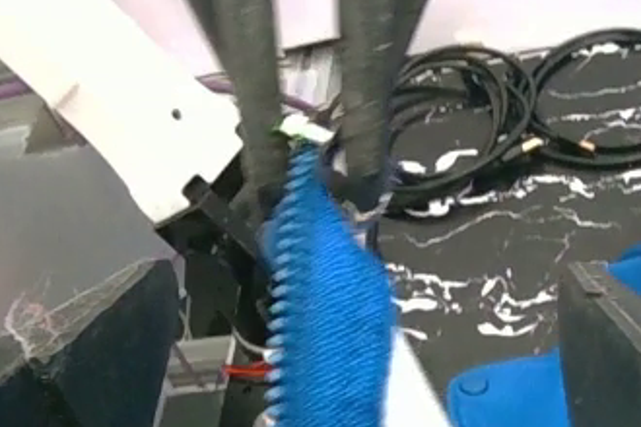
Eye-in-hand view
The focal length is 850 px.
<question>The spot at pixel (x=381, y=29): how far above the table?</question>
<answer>It's 13.6 inches up.</answer>
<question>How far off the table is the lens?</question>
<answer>The camera is at 16.1 inches.</answer>
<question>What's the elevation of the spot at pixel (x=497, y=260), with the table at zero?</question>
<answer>It's 0.0 inches up.</answer>
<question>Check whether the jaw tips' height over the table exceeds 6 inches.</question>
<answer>Yes.</answer>
